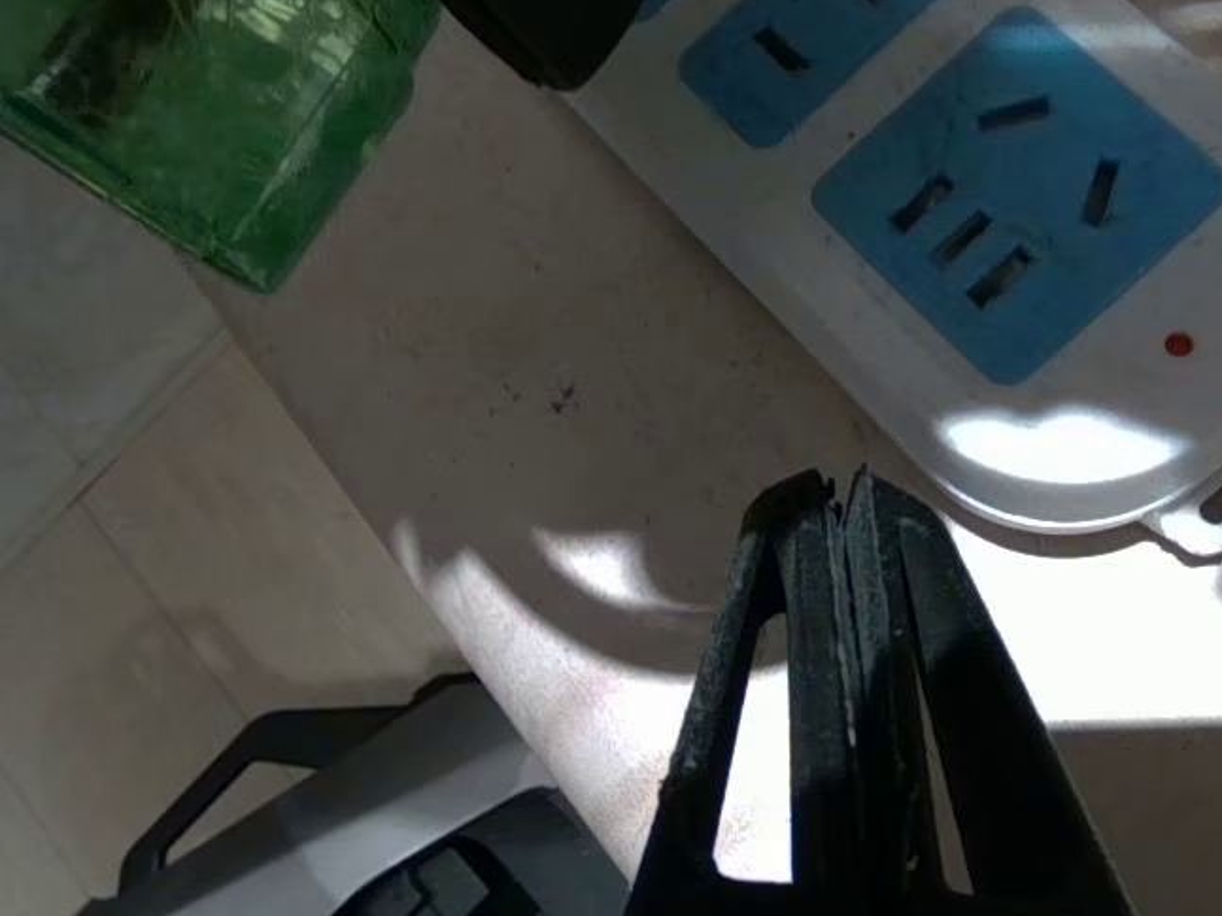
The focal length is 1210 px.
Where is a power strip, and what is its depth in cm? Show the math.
Position in the image: (981, 182)
Endpoints: (826, 365), (1143, 17)
Span in the image = √((1143 - 826)² + (365 - 17)²) = 471 px
True span ≈ 5.7 cm
Distance = focal length × true span / span in the image = 1210 × 5.7 / 471 = 14.6 cm
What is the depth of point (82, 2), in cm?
10.0
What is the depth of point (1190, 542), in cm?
15.3
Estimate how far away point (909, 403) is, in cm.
14.3
